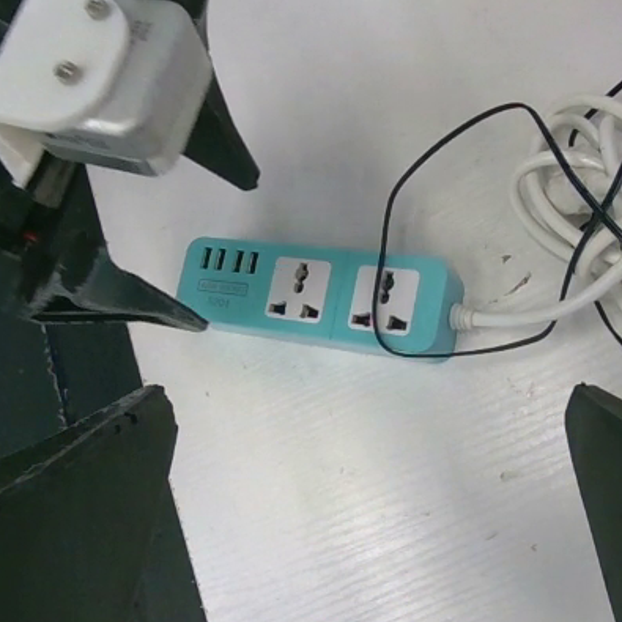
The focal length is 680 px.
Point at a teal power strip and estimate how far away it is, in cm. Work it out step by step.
Location: (285, 292)
Edges: (315, 344), (324, 248)
Size in the image = √((324 − 315)² + (344 − 248)²) = 96 px
True size ≈ 5.1 cm
Distance = focal length × true size ÷ size in the image = 680 × 5.1 ÷ 96 = 36.1 cm
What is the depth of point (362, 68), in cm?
41.5
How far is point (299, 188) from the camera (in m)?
0.412
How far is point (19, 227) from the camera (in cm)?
26.3
